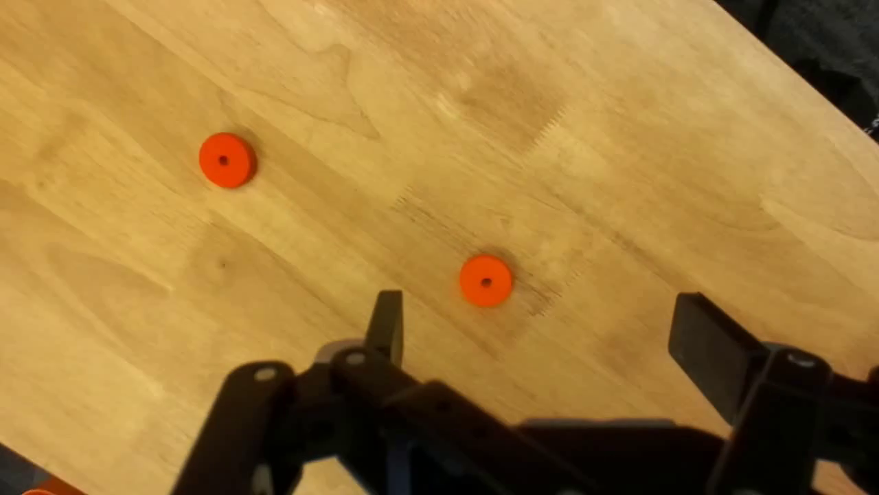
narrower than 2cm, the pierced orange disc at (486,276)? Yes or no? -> No
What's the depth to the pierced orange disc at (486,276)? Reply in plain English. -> Roughly 34.9cm from the viewpoint.
